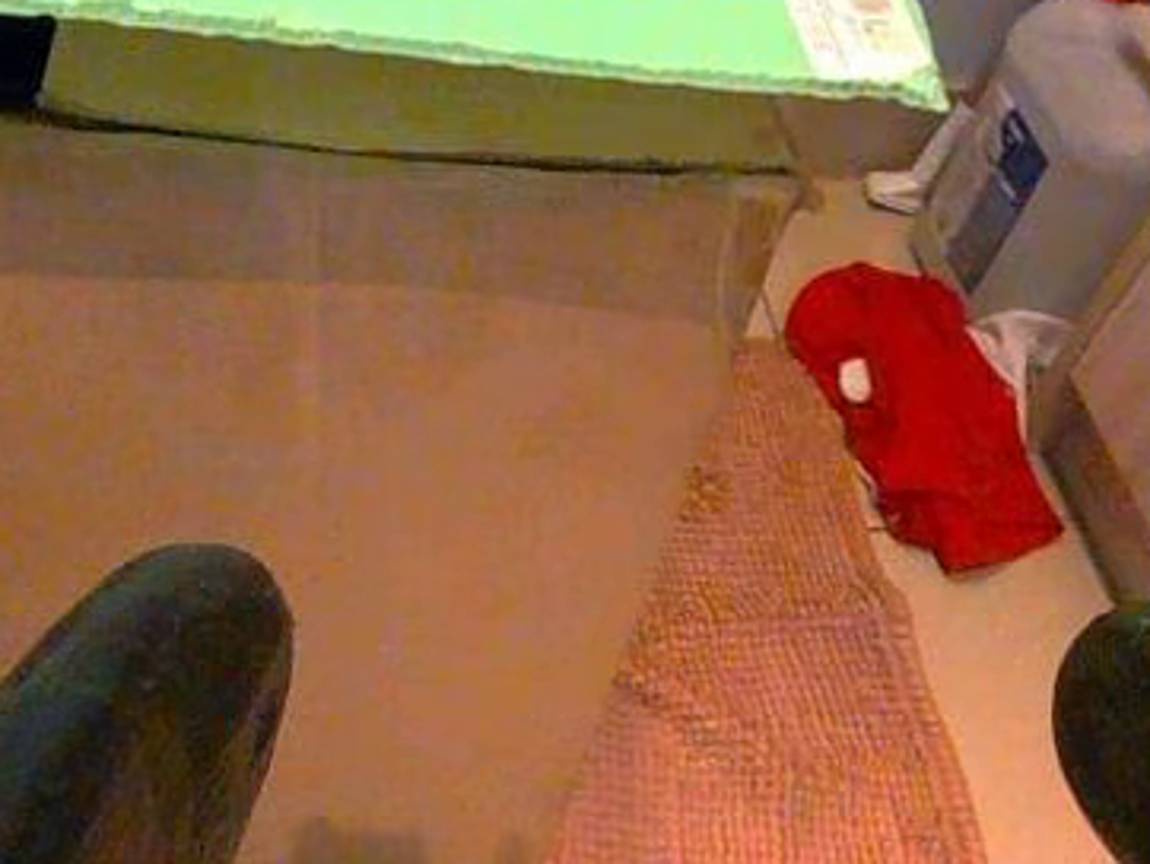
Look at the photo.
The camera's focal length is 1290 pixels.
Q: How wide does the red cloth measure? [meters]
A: 0.119
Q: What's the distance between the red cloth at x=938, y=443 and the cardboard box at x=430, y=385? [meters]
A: 0.635
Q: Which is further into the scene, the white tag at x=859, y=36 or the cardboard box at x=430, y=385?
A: cardboard box
